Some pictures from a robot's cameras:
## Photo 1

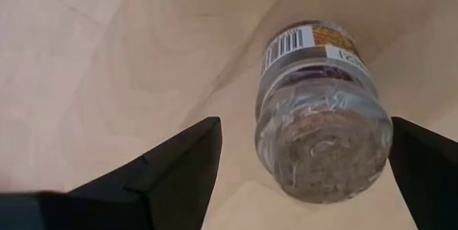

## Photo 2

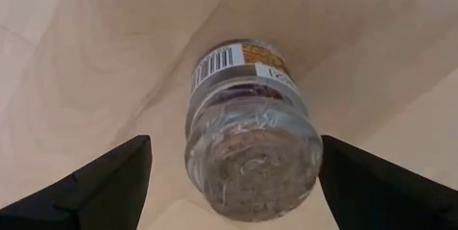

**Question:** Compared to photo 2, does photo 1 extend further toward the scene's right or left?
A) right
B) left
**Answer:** B

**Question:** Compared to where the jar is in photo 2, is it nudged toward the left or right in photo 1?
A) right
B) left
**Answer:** A

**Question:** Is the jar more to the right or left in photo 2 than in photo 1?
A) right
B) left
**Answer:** B

